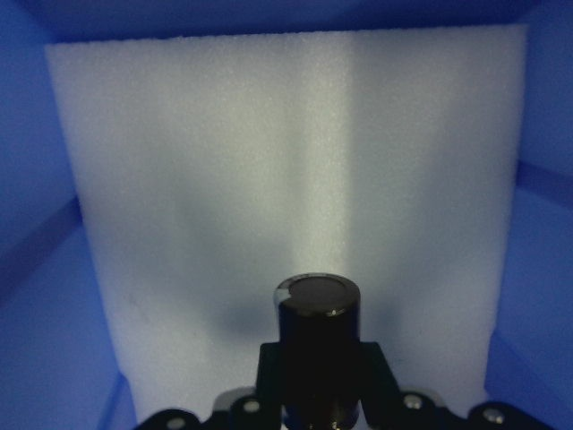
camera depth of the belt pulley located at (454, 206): not in frame
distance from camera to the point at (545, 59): 17 centimetres
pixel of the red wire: no red wire in view
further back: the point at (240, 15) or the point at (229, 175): the point at (229, 175)
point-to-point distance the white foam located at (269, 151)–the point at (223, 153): 2 centimetres
